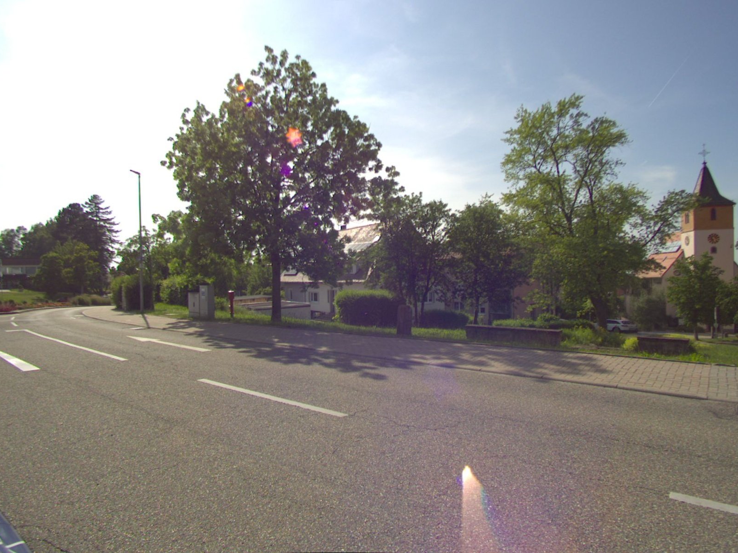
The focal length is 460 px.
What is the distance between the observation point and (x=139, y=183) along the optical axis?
2445 centimetres

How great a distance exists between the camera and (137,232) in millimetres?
29899

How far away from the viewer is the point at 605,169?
37.1 m

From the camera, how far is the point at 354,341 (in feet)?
37.5

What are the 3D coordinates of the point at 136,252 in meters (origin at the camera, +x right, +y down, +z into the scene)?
(-15.04, -1.50, 28.88)

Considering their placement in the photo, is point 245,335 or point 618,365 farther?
point 245,335

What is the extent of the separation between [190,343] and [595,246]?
2543 centimetres

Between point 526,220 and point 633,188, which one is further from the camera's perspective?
point 633,188

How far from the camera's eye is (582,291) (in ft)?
114

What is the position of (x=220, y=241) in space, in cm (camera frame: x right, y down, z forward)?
(-579, -132, 1756)

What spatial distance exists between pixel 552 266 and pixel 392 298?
11.6 metres

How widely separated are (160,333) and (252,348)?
553 centimetres

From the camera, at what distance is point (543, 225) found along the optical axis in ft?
117

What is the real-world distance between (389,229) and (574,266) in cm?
1177

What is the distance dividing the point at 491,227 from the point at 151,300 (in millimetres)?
21154

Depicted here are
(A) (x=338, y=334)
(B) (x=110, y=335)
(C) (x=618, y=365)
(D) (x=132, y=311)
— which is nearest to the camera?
(C) (x=618, y=365)

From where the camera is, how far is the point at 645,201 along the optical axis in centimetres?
3683

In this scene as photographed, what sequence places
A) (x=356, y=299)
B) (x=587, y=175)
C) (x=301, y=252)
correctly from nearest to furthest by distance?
(x=301, y=252) → (x=356, y=299) → (x=587, y=175)

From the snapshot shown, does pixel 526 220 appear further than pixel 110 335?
Yes

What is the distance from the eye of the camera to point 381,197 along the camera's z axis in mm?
21323

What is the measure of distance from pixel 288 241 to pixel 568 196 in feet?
78.3

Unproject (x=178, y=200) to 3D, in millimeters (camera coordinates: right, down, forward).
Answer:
(-8799, -3430, 20771)

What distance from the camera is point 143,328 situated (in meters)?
16.8
